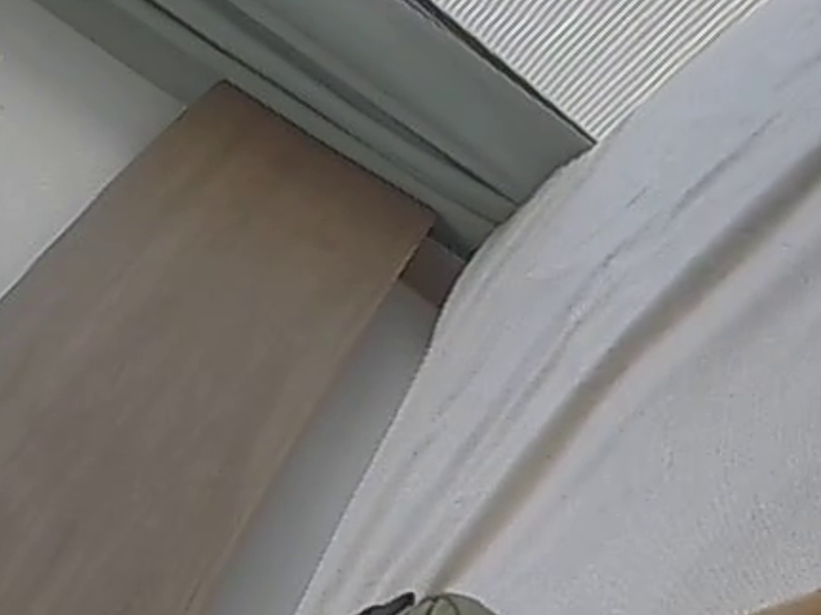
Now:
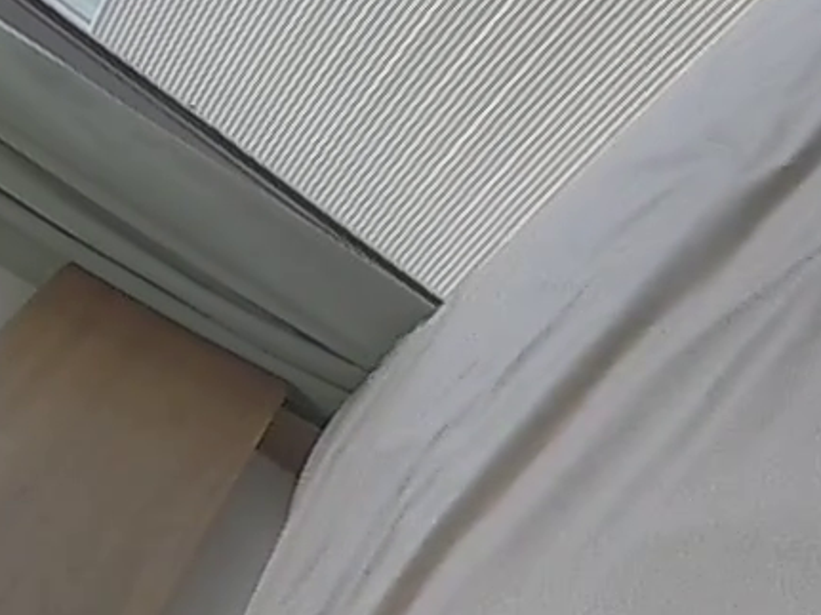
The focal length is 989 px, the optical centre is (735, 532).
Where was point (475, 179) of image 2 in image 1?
[640, 17]
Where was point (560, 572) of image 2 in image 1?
[772, 374]
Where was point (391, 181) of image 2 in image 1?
[554, 14]
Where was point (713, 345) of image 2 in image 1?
out of view
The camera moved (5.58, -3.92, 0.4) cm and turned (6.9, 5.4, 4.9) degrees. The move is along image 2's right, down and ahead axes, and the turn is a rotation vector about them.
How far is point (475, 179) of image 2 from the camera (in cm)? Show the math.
Same point in image 1: (640, 17)
Lens distortion: too large to triangulate
Depth ≈ 129.0 cm
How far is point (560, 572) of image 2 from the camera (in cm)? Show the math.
Same point in image 1: (772, 374)
Lens distortion: small
Without the rotation = (772, 374) rotated by (-6.9, -5.4, -4.9) degrees = (670, 496)
Shift in x = 670 - 560 = 110 px
Pixels from centre = 670 - 735 = -65 px
Depth = (focal length * move right - pixels from centre * move ahead) / shift = (989 * 5.58 - (-65) * 0.4) / 110 = (5518.62 - (-26)) / 110 = 5544.62 / 110 = 50.4 cm
